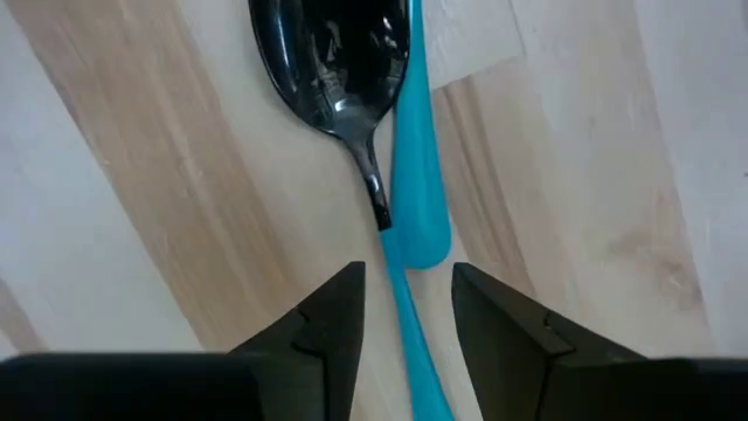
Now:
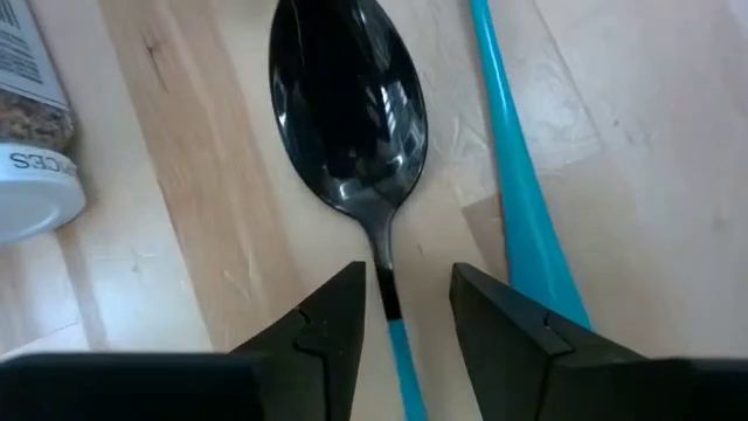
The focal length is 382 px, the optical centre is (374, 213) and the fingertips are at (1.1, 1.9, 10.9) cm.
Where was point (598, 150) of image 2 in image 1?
[520, 54]
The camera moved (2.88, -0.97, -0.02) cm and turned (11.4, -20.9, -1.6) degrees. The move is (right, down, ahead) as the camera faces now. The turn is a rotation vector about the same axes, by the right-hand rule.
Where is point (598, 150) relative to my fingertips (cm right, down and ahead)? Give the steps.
Same point in image 1: (520, 54)
Lens distortion: small
With the camera's turn undone = (520, 54) rotated by (-11.4, 20.9, 1.6) degrees = (702, 118)
Parallax in x = 702 - 598 = 104 px
Pixels from centre = 702 - 374 = 328 px
Depth = (focal length · move right - pixels from centre · move ahead) / parallax = (382 · 2.88 - 328 · (-0.02)) / 104 = (1100.16 - (-6.56)) / 104 = 1106.72 / 104 = 10.6 cm
Right of the camera = (x - centre x) · depth / focal length = (598 - 374) · 10.6 / 382 = 6.2 cm
Down from the camera = (y - centre y) · depth / focal length = (150 - 213) · 10.6 / 382 = -1.7 cm
From the fingertips = (right, down, depth) - fingertips = (6.2, -1.7, 10.6) - (1.1, 1.9, 10.9) = (5.1, -3.6, -0.3) cm
Between the fingers? no
